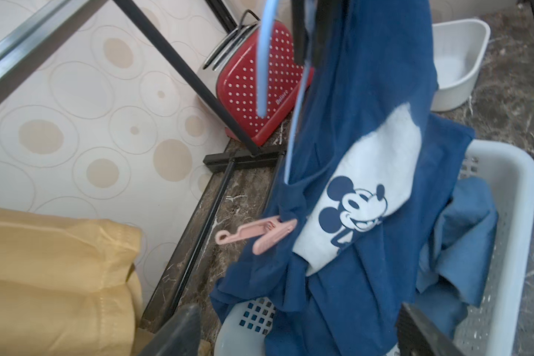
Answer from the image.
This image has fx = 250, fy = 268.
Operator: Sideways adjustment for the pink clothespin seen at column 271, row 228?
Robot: left: 0.028 metres
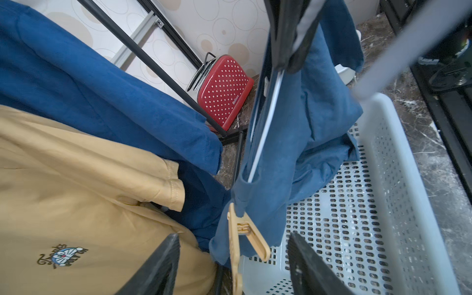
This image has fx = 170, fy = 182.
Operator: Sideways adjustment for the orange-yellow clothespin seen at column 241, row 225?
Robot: right: 0.007 metres
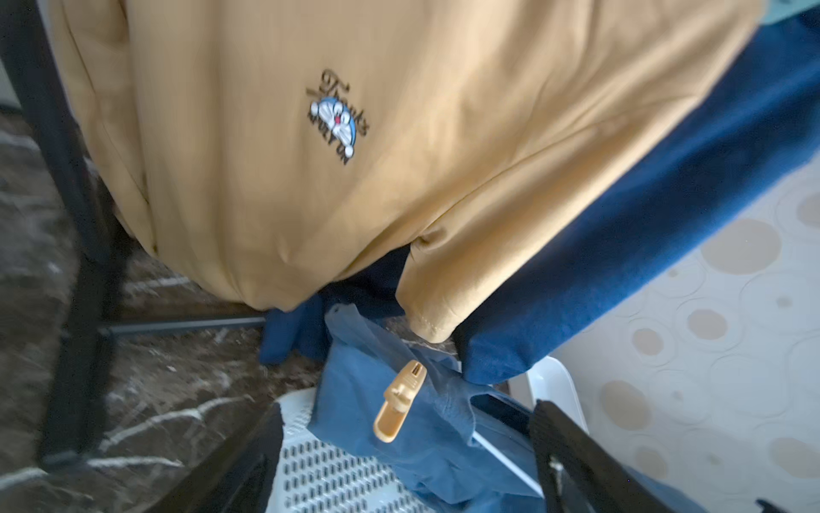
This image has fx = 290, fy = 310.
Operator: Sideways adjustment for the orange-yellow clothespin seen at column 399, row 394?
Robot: left: 0.004 metres
